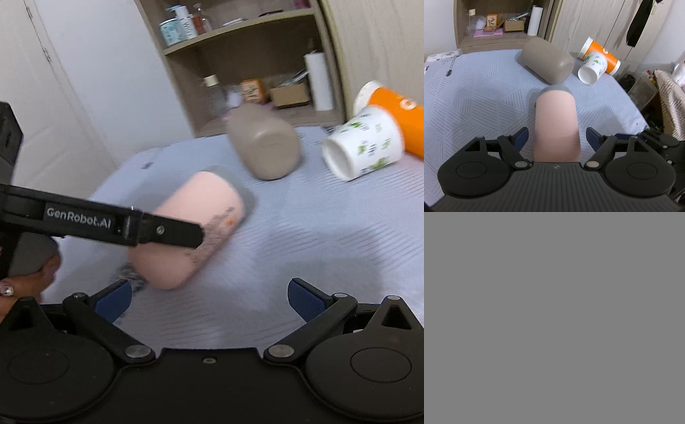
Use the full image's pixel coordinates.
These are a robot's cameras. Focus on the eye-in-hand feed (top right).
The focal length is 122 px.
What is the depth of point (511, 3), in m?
0.57
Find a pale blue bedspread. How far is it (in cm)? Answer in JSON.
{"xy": [473, 97], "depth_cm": 19.2}
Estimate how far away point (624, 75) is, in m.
1.18
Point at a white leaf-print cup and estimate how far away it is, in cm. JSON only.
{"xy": [593, 66], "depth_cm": 27.5}
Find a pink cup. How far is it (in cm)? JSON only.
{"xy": [556, 124], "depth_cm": 14.3}
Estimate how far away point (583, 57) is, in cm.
36.2
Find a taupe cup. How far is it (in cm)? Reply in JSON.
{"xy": [546, 60], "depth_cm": 22.9}
